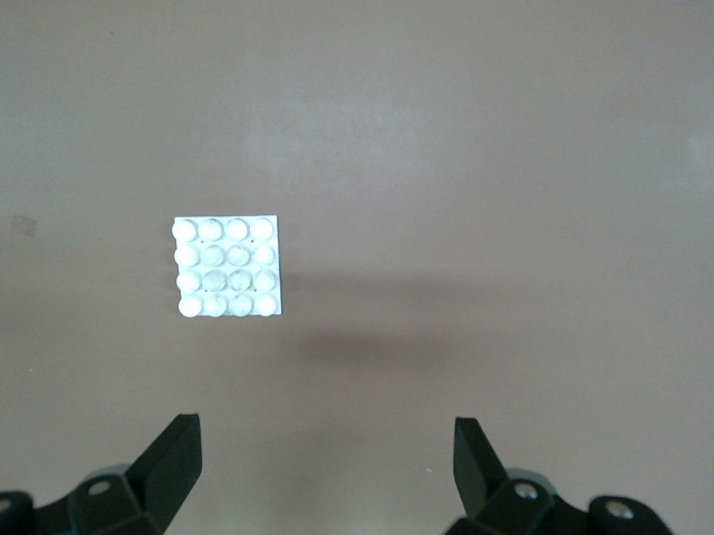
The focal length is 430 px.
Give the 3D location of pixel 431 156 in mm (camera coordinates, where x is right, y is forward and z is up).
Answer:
(87, 527, 138)

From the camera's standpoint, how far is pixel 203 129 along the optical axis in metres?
0.52

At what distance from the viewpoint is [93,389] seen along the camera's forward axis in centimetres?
57.2

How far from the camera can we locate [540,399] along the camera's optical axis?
1.889 feet

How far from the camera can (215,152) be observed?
1.725 feet

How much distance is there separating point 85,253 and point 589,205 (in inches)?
25.18

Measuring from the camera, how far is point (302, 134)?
1.713ft

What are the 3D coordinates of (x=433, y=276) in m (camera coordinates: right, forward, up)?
(0.093, 0.550, -0.010)

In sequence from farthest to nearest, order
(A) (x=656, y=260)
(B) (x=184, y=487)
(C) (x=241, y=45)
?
(A) (x=656, y=260) > (C) (x=241, y=45) > (B) (x=184, y=487)

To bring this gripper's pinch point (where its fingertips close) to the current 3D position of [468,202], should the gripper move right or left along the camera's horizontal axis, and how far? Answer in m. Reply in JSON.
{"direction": "right", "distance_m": 0.145}

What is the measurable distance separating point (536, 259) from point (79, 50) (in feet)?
2.00

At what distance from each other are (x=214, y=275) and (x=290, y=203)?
0.435 feet

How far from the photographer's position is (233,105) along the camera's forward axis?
516mm

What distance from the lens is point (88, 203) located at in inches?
21.07

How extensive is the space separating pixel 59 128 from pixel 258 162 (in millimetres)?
245

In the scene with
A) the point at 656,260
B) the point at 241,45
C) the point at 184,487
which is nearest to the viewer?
the point at 184,487

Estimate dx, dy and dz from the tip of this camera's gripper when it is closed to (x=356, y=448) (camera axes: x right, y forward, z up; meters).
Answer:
(0.006, 0.422, -0.185)

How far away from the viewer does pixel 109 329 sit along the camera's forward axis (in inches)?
22.05

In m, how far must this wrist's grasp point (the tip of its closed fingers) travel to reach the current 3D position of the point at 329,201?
0.40

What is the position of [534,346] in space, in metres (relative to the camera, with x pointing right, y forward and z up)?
(0.230, 0.564, -0.101)

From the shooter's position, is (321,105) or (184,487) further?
(321,105)

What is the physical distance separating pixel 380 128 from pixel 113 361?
46.0 cm

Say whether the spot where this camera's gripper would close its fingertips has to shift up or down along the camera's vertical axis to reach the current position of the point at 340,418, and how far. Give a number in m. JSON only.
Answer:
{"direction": "down", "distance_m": 0.141}

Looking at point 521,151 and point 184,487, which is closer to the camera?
point 184,487

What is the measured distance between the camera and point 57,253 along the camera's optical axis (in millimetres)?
545

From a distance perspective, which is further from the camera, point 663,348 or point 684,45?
point 663,348

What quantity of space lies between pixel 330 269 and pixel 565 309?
307 mm
